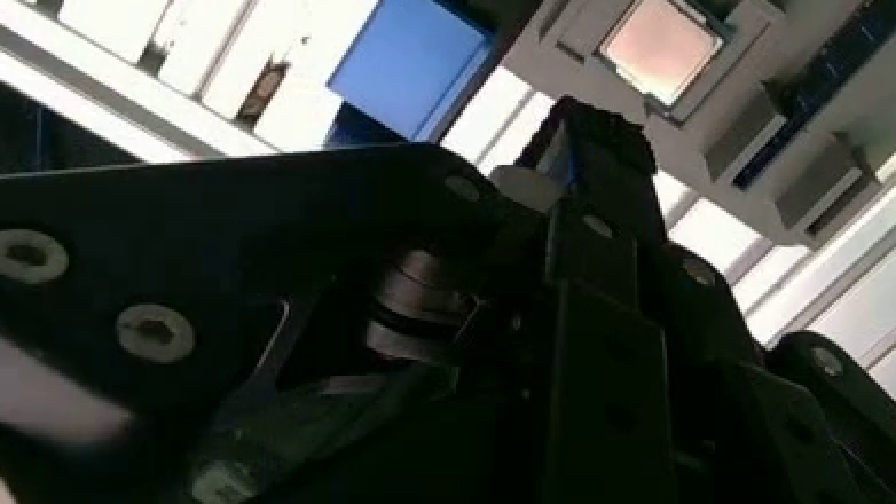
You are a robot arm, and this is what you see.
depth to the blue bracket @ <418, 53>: 16.6 centimeters.
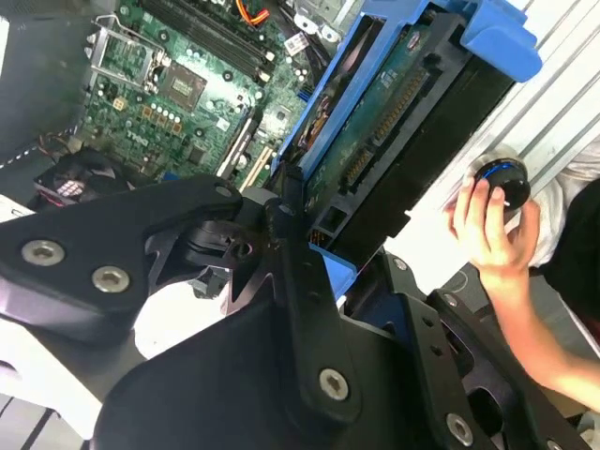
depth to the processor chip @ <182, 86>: 40.8 centimeters.
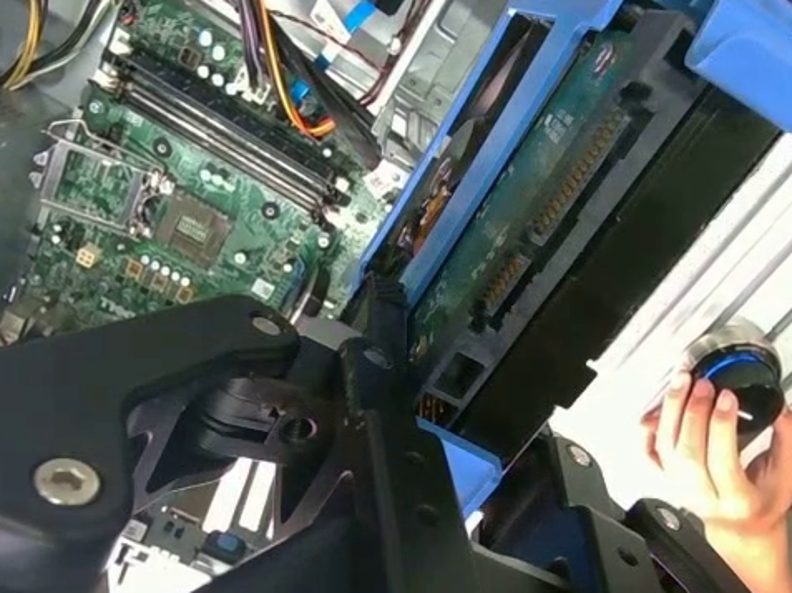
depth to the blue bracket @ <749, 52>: 8.3 centimeters.
